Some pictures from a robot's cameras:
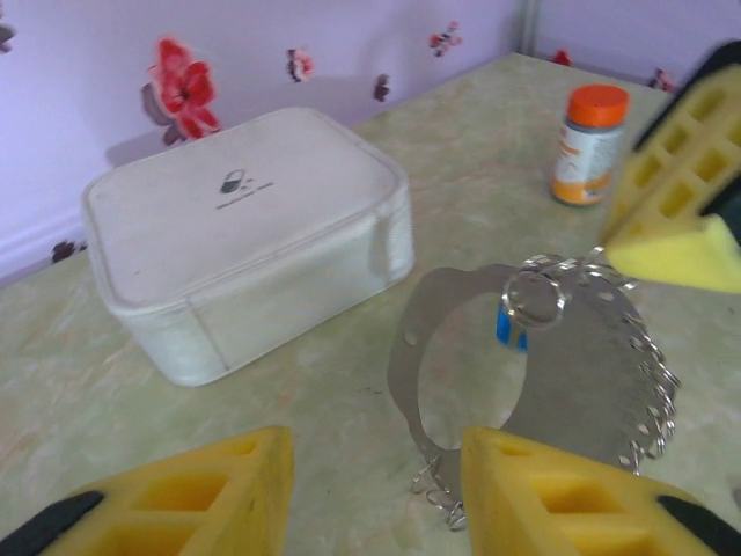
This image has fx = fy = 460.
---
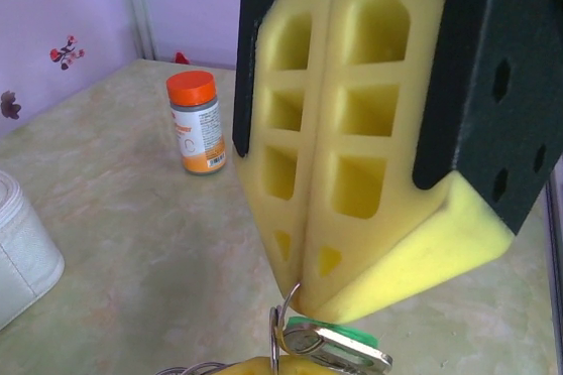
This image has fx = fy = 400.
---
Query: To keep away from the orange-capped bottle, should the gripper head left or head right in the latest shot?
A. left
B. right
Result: B
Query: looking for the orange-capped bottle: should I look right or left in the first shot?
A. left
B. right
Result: B
